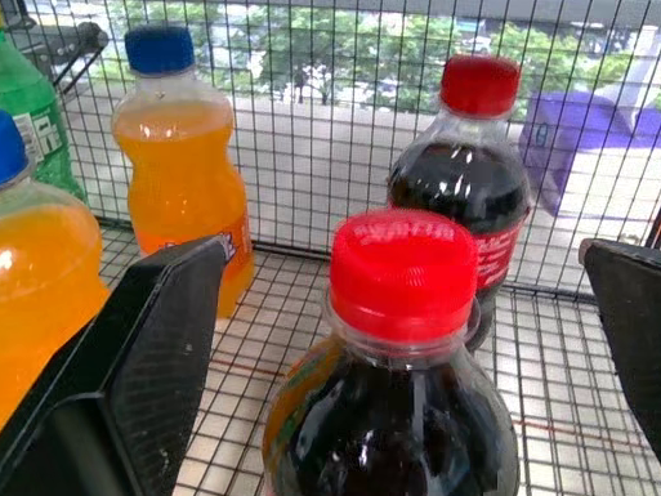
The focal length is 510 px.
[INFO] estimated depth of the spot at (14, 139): 15.3 centimetres
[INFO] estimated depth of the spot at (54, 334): 16.9 centimetres
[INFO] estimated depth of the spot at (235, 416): 25.6 centimetres
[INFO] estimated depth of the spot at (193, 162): 25.5 centimetres
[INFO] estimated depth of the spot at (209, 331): 9.4 centimetres
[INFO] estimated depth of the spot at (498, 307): 32.2 centimetres
